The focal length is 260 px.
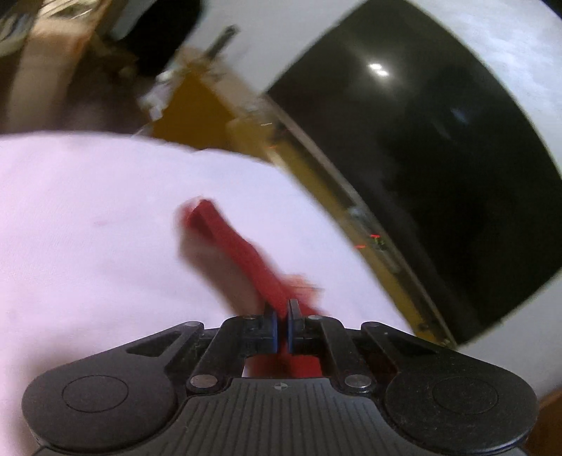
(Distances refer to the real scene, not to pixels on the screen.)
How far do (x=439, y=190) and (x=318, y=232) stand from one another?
0.574 meters

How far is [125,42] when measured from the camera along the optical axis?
3.785 ft

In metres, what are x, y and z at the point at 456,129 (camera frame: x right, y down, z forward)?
(0.511, -0.339, 0.601)

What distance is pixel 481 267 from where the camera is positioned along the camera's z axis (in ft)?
2.158

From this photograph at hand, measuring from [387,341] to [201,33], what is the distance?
5.493ft

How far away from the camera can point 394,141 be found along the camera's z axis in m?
0.692

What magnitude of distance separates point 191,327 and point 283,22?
1.387 metres

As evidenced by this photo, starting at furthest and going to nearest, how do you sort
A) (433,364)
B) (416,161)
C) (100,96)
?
(100,96) → (416,161) → (433,364)

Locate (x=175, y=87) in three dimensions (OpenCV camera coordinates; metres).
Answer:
(-0.396, -0.582, 0.795)

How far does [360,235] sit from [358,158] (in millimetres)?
237

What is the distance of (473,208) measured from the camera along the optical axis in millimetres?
635

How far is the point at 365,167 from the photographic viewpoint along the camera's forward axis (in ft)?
2.451

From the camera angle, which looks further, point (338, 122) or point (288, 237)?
point (338, 122)

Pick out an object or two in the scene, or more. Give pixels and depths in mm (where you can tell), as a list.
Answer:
- white bedsheet (88, 228): 109 mm
- red garment (239, 253)

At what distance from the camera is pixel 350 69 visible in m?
0.678

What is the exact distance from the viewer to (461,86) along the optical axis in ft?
1.813

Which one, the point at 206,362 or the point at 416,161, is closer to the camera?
the point at 206,362

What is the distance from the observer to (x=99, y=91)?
3.321 feet
